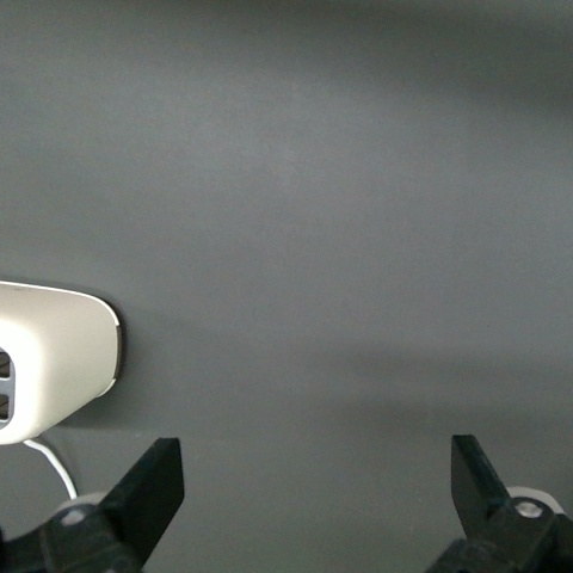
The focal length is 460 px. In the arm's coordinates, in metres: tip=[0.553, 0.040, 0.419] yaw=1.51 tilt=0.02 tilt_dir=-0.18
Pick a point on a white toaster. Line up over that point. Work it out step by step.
White toaster: pixel (34, 358)
Going straight down, the gripper lands at: (340, 306)
Offset right in the picture ≈ -0.284 m
Offset up in the picture ≈ -0.022 m
Picture right, in the arm's axes = (cos(yaw), sin(yaw)) = (cos(1.51), sin(1.51)) = (0.061, 0.998)
Picture up, in the arm's axes = (-sin(yaw), cos(yaw)) = (-0.998, 0.061)
Move = offset right * picture right + offset up * picture up = -0.284 * (0.061, 0.998) + (-0.022) * (-0.998, 0.061) = (0.005, -0.285) m
Target = tip + move = (0.553, 0.040) + (0.005, -0.285) = (0.558, -0.245) m
Length of the move = sqrt(0.005^2 + (-0.285)^2) = 0.285 m
Already lined up (within 0.02 m)? 0.285 >= 0.02, so no
